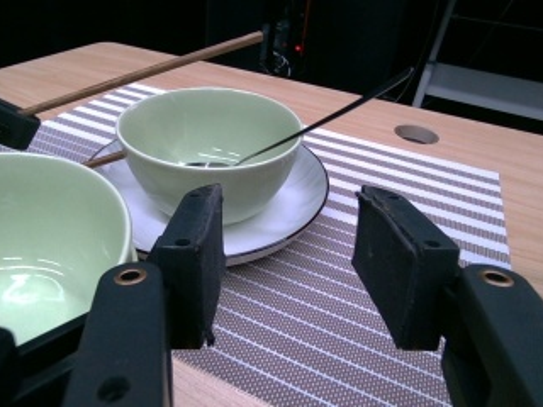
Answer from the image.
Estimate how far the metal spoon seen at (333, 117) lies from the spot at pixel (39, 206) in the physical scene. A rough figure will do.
166 mm
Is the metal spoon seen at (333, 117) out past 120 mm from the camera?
yes
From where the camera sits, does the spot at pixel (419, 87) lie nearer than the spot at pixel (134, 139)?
no
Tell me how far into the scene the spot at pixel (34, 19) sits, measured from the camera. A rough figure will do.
1072 mm
